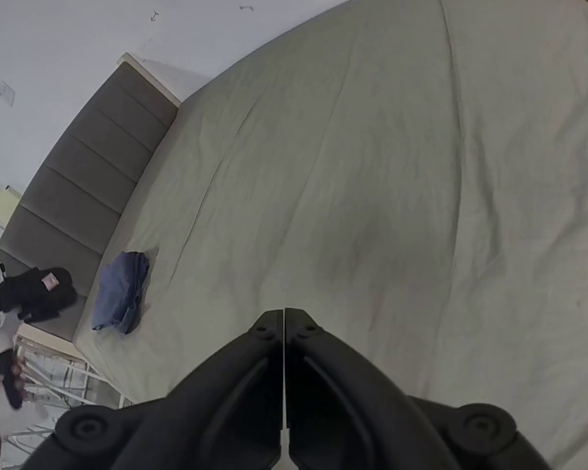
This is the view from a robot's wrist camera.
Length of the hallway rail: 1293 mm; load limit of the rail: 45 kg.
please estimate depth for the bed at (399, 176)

13.2 inches

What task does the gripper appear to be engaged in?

Possibly handling or folding cloth

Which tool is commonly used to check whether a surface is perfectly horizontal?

A spirit level

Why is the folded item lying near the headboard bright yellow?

It is not yellow; it is dark blue.

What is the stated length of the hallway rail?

1293 mm

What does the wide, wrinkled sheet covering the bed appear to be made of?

Woven fabric

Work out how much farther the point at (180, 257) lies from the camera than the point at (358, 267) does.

8.5 inches

